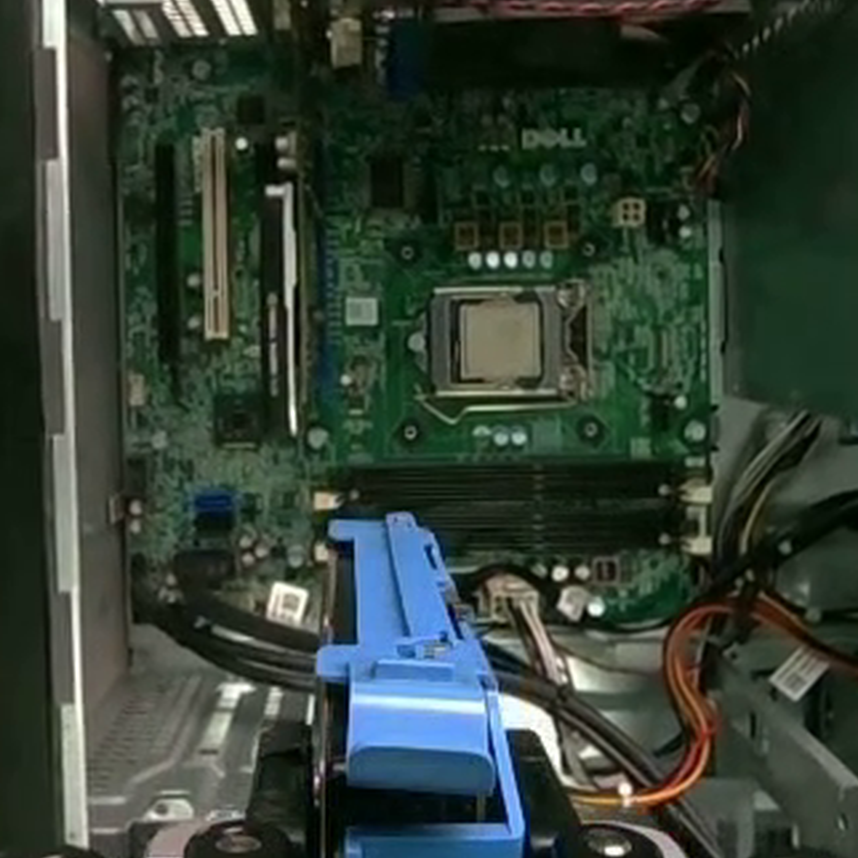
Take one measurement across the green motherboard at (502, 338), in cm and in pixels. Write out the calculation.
True size: about 24.4 cm
Endpoints: (123, 313), (710, 352)
Apparent size = sqrt((710 - 123)^2 + (352 - 313)^2) = 588 px
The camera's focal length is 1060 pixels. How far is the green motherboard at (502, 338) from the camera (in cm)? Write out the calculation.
Depth = focal length * true size / apparent size = 1060 * 24.4 / 588 = 44.0 cm
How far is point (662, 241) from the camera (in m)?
0.433
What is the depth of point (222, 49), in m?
0.437
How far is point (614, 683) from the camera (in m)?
0.443
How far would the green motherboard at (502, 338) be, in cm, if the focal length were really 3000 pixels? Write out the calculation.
Depth = focal length * true size / apparent size = 3000 * 24.4 / 588 = 124.5 cm
